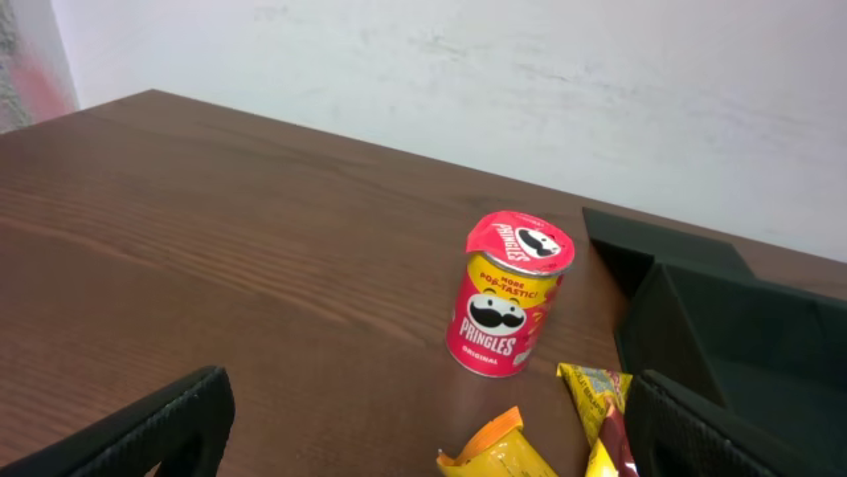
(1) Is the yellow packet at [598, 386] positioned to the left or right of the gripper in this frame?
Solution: Right, that's it.
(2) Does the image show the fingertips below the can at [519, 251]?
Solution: Yes.
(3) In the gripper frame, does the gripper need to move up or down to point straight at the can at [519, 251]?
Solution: In the gripper's own frame, pointing straight at the can at [519, 251] requires the gripper to move down.
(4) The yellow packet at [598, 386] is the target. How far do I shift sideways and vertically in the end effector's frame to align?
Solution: Go 115 mm to the right and 140 mm down.
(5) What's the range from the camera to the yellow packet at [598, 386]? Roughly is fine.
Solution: About 284 mm.
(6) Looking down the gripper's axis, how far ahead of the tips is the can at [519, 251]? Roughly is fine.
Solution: 172 mm.
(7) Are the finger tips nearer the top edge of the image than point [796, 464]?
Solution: Yes.
